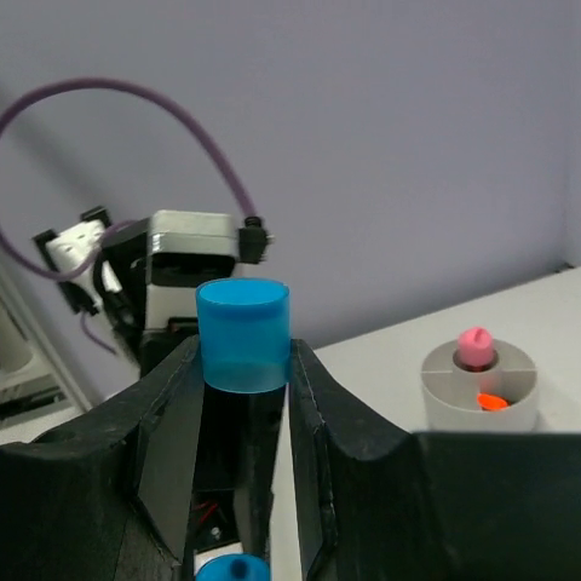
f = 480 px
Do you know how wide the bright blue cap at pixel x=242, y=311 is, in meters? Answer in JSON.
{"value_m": 0.025}

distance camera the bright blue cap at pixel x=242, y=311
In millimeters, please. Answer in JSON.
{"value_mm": 127}

